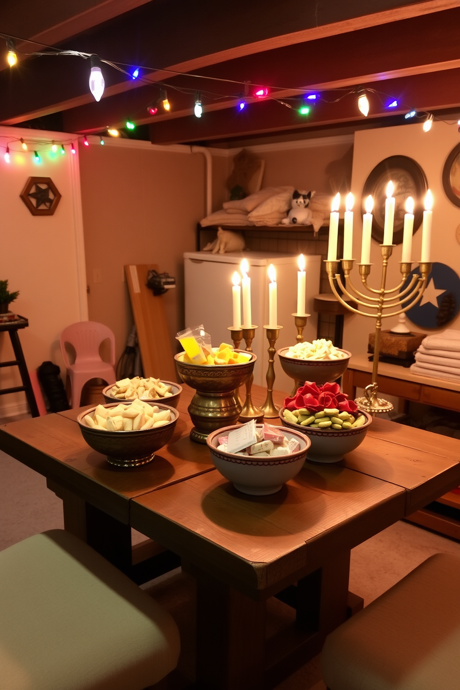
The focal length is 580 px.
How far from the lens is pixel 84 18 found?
2.04m

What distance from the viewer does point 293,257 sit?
4.52m

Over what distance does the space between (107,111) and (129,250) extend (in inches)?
53.5

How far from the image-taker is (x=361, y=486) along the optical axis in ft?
4.90

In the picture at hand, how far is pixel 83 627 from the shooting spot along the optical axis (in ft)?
4.47

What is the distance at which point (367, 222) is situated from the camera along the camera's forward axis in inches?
75.9

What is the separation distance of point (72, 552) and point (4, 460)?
2.26 m

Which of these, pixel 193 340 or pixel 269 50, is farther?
pixel 269 50

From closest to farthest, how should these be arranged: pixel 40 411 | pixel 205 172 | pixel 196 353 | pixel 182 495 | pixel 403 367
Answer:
pixel 182 495
pixel 196 353
pixel 403 367
pixel 40 411
pixel 205 172

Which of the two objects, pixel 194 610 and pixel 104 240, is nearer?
pixel 194 610

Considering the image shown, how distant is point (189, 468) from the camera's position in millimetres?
1595

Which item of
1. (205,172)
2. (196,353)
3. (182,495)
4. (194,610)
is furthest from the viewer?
(205,172)

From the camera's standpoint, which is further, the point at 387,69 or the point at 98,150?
the point at 98,150

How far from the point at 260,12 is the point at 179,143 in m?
3.07

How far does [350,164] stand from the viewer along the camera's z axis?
4.46m

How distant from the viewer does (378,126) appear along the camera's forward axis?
4.16 meters

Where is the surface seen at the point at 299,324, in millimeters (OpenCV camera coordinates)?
(233, -69, 1955)

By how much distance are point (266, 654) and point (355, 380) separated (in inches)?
65.3

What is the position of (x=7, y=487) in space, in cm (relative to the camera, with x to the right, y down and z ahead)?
(-126, 81, 330)

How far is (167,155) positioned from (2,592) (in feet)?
13.7

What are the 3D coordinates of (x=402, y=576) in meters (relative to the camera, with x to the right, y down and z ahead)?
(0.74, 0.99, 2.49)

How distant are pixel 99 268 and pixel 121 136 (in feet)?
3.54

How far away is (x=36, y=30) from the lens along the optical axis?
7.40 ft
